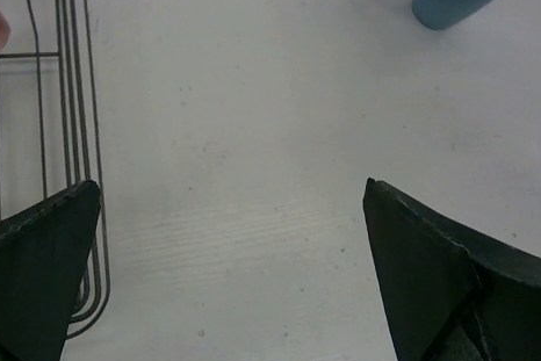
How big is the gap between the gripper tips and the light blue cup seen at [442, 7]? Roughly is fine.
About 42 centimetres straight-line.
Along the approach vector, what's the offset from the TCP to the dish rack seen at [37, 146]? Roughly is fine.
15 centimetres.
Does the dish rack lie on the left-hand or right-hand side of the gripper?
Should be left.
